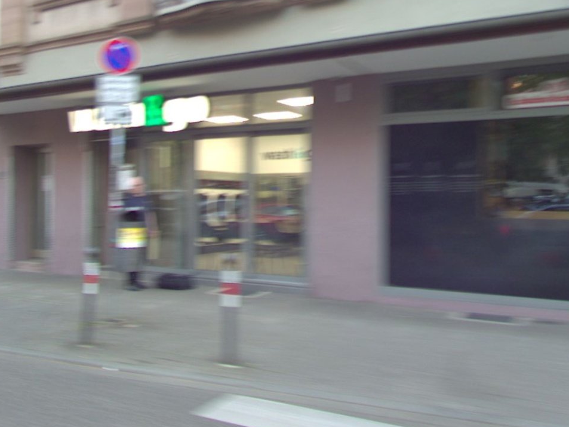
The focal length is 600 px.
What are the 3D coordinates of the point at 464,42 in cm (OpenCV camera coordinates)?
(196, -181, 644)

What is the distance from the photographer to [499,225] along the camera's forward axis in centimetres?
717

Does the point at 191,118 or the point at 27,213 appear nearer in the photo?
the point at 191,118

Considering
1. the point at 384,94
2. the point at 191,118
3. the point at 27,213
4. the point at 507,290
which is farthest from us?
the point at 27,213

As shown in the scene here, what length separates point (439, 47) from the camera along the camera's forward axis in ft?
21.8

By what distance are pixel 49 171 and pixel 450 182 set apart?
8.06m

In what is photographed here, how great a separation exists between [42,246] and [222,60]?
628 cm

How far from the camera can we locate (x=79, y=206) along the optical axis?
415 inches

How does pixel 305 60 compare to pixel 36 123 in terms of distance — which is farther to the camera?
pixel 36 123

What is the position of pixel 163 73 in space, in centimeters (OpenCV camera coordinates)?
(-169, -192, 826)

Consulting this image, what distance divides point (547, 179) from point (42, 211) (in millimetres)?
10597

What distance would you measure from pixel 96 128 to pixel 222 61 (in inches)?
124

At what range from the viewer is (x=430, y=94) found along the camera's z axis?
11.1 meters

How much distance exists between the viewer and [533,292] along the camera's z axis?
6959mm

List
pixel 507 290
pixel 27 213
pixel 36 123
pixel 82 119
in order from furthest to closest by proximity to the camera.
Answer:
pixel 27 213 → pixel 36 123 → pixel 82 119 → pixel 507 290

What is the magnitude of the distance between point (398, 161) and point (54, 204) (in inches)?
257

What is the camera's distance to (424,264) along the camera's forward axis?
7.58 metres

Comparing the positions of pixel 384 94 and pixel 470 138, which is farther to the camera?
pixel 384 94

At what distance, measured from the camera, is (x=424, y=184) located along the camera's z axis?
758 cm

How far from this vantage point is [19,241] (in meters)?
11.7

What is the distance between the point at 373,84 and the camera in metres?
7.84

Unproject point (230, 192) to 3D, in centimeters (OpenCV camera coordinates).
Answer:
(-126, -49, 1393)

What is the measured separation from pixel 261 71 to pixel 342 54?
42.5 inches
